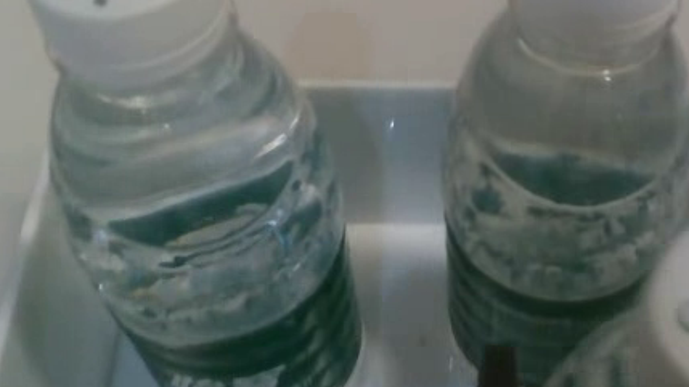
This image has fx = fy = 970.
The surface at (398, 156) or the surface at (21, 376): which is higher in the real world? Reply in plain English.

It's the surface at (21, 376).

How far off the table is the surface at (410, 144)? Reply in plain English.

Its height is 1.9 in.

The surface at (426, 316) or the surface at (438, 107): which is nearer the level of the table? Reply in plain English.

It's the surface at (426, 316).

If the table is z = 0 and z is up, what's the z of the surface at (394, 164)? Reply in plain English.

Its height is 1.5 in.

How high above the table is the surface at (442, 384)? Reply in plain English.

Its height is 0.0 in.

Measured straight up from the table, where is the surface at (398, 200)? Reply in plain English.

It's 0.7 in up.

